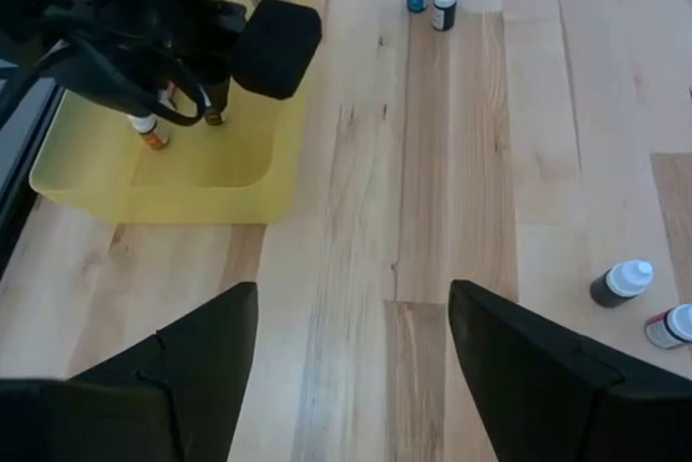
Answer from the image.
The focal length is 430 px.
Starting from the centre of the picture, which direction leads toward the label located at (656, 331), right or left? right
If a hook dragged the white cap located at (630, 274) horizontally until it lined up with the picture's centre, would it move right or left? left
